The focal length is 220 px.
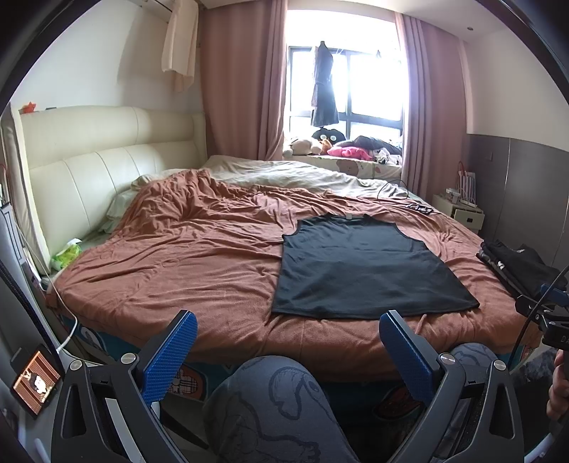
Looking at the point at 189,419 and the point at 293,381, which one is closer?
the point at 293,381

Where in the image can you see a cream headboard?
(89, 167)

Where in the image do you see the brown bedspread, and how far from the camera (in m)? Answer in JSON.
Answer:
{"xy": [199, 256], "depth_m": 0.595}

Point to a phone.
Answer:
[36,379]

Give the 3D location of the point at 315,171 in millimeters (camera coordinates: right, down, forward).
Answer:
(202, -523, 1438)

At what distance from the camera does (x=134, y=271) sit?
0.510 m

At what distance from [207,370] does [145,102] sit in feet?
5.593

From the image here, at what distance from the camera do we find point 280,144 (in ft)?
5.622

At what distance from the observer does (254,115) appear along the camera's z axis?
1.634m

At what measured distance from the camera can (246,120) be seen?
1.659 metres

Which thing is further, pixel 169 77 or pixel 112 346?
pixel 169 77

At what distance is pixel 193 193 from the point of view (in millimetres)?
970

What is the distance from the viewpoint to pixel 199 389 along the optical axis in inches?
16.10

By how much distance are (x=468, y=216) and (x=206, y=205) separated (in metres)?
1.933

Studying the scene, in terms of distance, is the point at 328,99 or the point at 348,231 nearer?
the point at 348,231

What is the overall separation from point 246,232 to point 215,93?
1.644m

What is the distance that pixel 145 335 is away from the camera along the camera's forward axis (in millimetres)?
342

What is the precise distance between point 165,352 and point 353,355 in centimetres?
32.9

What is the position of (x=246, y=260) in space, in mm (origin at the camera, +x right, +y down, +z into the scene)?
(-105, 34, 587)

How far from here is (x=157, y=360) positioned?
0.070m
